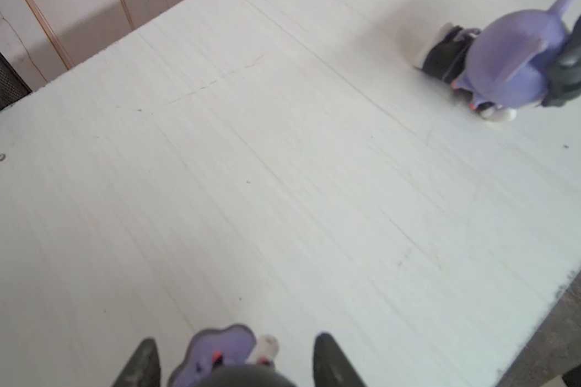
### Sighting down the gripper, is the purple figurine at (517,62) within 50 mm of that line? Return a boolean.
False

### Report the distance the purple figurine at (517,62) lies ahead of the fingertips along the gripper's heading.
I'd say 6.0 cm.

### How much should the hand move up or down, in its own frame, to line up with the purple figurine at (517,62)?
You'd move 5.4 cm up.

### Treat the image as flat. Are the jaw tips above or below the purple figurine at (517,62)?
The jaw tips appear below the purple figurine at (517,62) in the image.

